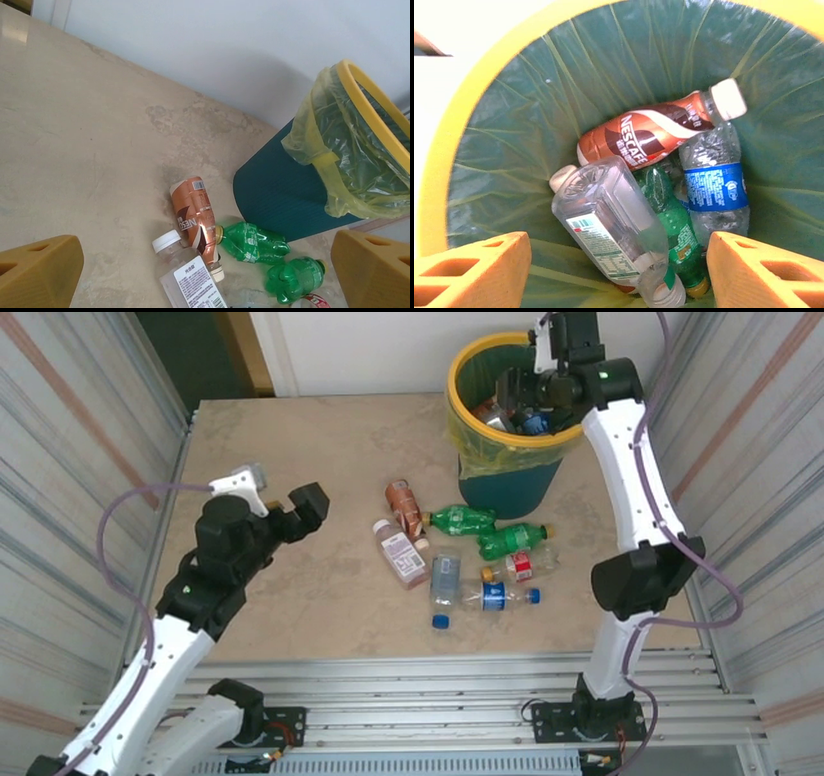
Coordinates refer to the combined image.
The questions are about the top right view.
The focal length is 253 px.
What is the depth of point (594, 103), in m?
0.25
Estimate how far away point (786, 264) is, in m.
0.07
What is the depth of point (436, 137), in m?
0.14
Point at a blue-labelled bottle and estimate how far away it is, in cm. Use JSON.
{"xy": [715, 186], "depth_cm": 23.1}
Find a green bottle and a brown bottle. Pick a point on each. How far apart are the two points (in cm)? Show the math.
Green bottle: pixel (676, 238), depth ≈ 25.0 cm
Brown bottle: pixel (651, 135), depth ≈ 22.1 cm
Offset in the image plane ≈ 10.5 cm
Depth offset = 25.0 - 22.1 = 2.9 cm
Distance = √(offset in the image plane² + depth offset²) = √(10.5² + 2.9²) = 10.9 cm
